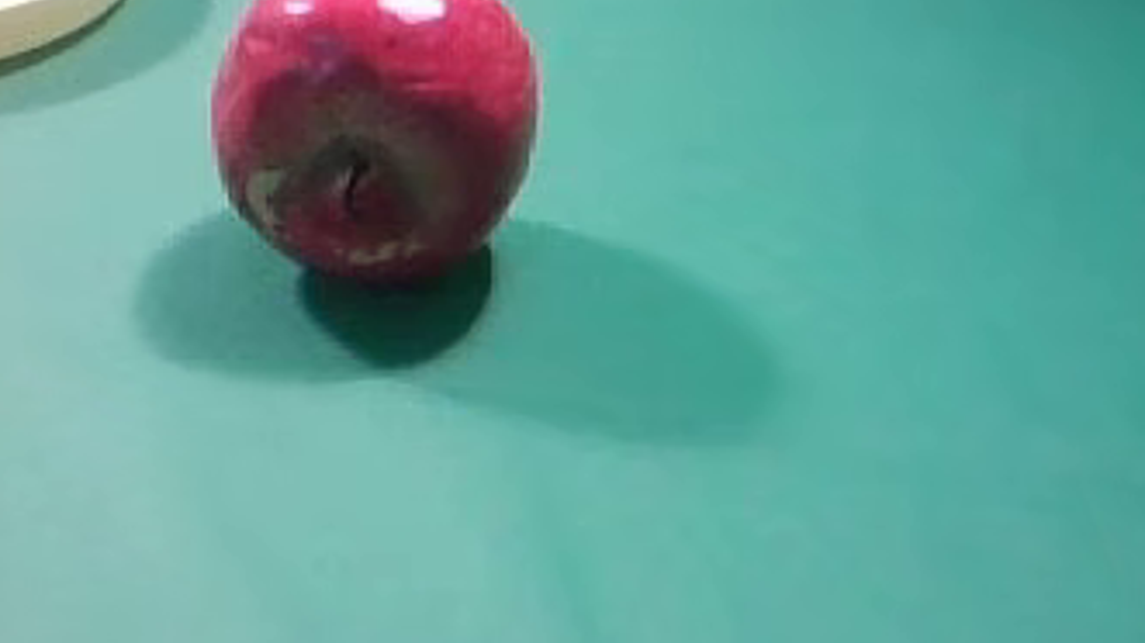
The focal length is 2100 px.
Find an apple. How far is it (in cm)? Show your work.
Location: (371, 105)
Edge pixels: (212, 110), (537, 110)
Apparent span = 537 - 212 = 325 px
Real span ≈ 7.0 cm
Distance from the camera = focal length * real span / apparent span = 2100 * 7.0 / 325 = 45.2 cm
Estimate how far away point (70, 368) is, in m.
0.456
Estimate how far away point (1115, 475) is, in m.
0.466
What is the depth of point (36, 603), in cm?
39.1
